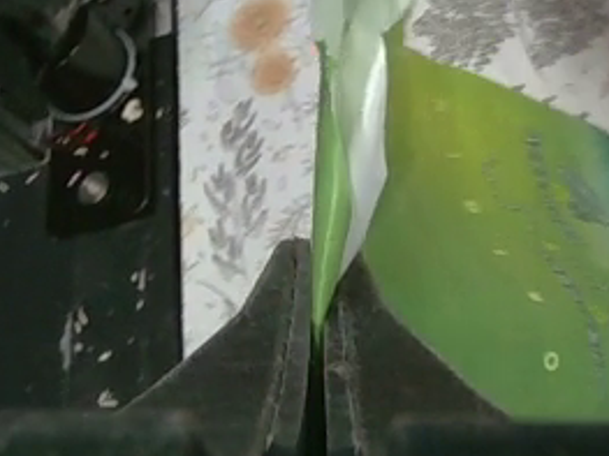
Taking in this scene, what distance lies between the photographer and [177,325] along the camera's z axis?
1.608 feet

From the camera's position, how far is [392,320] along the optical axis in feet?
0.352

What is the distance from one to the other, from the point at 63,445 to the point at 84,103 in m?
0.530

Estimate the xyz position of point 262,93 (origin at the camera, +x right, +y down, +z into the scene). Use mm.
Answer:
(-24, -78, 525)

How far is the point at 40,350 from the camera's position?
51.5 cm

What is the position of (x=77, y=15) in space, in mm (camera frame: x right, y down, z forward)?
(-126, -119, 501)

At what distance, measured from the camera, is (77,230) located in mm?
535

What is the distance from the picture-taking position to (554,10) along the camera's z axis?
473mm

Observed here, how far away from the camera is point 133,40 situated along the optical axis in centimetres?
57.2

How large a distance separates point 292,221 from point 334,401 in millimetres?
401

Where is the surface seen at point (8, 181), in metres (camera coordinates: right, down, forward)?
(-0.186, -0.030, 0.576)

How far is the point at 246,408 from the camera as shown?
0.082m

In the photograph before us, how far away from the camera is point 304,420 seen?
0.268 ft

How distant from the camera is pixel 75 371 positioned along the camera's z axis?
0.501 meters
